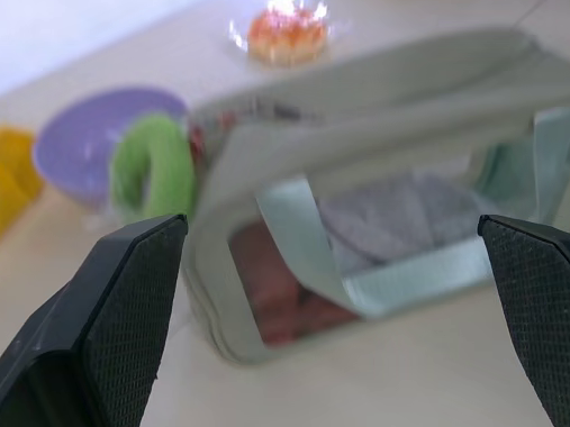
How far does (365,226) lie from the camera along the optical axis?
0.973ft

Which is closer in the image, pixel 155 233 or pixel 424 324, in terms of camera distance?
pixel 155 233

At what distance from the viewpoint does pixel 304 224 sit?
0.21 m

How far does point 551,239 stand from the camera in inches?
3.03

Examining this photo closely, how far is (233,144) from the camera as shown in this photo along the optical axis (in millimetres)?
218

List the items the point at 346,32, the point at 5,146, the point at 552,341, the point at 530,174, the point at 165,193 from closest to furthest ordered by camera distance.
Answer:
the point at 552,341, the point at 165,193, the point at 530,174, the point at 5,146, the point at 346,32

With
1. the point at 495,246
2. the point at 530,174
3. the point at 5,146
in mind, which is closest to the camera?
the point at 495,246

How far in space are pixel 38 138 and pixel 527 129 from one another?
37.8 cm

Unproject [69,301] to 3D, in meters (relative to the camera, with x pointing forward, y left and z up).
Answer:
(0.066, 0.031, -0.013)

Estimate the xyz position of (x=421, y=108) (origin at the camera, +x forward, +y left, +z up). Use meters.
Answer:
(0.219, -0.068, 0.053)

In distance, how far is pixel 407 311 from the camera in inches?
12.17

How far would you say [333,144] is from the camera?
20.7cm

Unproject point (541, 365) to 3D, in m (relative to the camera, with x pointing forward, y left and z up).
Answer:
(0.078, -0.046, -0.027)

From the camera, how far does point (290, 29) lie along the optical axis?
1.716ft

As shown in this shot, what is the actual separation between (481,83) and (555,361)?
20.6 centimetres

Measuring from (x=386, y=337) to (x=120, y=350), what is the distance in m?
0.26

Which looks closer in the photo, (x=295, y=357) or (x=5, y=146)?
(x=295, y=357)

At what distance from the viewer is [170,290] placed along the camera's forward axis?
0.301 ft

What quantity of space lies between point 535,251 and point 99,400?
0.253 ft

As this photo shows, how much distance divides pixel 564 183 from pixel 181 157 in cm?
22.4

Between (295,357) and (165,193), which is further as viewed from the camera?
(295,357)

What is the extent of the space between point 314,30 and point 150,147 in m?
0.38

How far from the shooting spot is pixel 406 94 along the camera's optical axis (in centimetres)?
24.6
